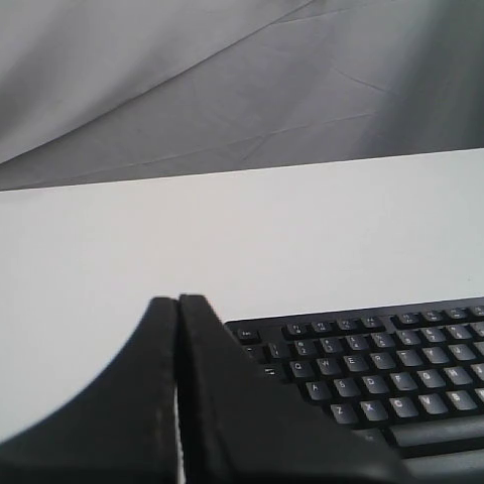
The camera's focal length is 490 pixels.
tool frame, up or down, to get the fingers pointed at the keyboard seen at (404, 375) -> down
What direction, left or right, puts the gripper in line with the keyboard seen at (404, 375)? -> right
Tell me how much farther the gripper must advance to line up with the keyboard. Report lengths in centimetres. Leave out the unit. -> 17.4
